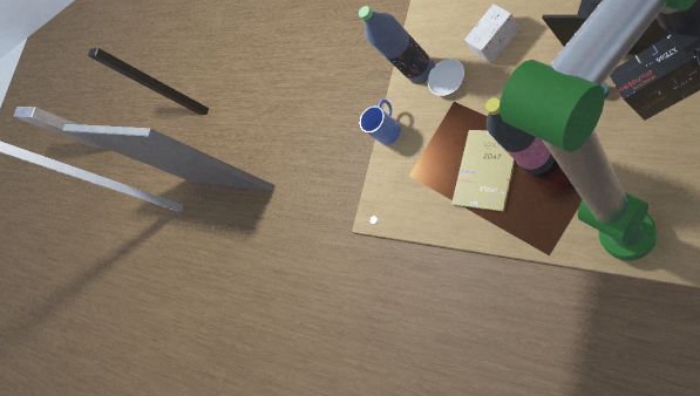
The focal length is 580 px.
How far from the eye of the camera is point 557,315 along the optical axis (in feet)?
6.402

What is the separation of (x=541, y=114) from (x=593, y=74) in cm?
8.6

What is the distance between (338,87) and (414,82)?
1219 millimetres

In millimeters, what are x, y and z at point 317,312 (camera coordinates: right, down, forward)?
(-139, 493, 2524)

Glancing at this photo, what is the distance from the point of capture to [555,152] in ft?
2.558

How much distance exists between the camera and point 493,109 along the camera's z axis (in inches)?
45.28

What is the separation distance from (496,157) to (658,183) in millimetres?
383

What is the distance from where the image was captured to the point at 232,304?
2813 millimetres

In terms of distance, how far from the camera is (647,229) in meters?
1.176

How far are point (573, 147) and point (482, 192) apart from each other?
744 mm

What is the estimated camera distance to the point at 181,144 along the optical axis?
242.9cm

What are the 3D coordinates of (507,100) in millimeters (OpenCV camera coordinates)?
(196, -122, 713)

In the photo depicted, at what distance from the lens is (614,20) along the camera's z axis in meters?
0.698

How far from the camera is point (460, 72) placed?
5.209ft

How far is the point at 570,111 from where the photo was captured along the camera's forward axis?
654 millimetres

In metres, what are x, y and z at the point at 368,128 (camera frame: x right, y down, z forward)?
(0.054, -0.198, 1.653)
